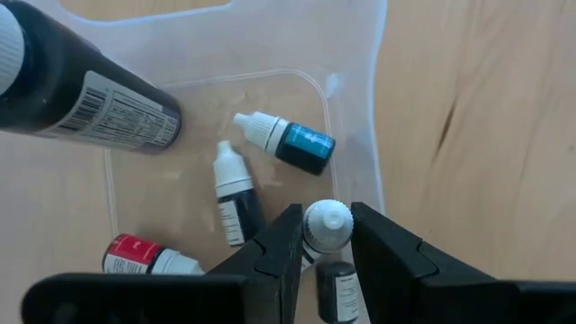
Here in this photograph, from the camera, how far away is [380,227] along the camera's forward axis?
82mm

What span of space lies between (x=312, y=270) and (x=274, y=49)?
0.12m

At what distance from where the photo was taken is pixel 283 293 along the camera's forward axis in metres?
0.06

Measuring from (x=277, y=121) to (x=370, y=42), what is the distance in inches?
2.62

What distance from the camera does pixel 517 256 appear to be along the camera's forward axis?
149 mm

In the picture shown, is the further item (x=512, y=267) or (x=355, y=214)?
(x=512, y=267)

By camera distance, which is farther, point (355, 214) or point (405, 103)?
point (405, 103)

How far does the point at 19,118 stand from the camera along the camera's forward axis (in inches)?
2.91

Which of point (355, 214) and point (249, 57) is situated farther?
point (249, 57)

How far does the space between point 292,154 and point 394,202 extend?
6.0 cm

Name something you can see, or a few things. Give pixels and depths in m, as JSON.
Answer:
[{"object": "white-capped bottle", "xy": [326, 224], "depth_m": 0.092}]

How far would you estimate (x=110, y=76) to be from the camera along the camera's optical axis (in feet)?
0.31

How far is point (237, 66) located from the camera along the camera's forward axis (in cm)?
15.5

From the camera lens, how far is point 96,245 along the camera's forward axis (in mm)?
154

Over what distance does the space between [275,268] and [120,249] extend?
0.349 feet

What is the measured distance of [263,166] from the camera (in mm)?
153

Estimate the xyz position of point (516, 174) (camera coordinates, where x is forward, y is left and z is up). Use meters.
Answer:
(0.150, -0.117, -0.005)

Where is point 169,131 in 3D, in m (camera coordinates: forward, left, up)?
(0.141, 0.059, 0.016)
